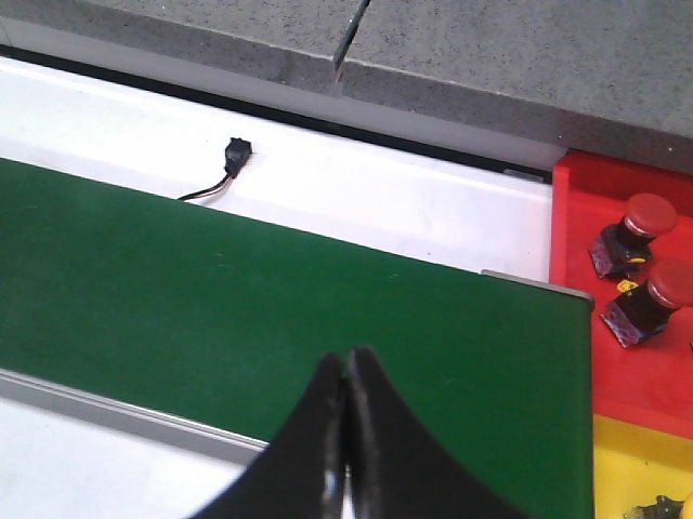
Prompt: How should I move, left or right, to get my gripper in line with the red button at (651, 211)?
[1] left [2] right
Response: 2

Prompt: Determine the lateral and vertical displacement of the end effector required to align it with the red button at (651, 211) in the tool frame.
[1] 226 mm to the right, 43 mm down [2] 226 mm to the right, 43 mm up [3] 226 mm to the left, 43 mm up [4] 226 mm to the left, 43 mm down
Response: 1

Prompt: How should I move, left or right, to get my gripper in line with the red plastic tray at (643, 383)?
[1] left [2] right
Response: 2

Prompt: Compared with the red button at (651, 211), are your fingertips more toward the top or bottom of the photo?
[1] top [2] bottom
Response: 2

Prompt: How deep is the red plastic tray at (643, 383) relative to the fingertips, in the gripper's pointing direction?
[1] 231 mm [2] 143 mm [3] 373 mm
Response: 1

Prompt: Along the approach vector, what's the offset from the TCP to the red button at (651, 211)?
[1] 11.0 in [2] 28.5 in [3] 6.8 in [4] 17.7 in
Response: 1

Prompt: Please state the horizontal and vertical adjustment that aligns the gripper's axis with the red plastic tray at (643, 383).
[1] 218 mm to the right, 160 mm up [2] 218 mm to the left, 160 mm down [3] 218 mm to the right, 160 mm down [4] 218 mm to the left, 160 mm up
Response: 3

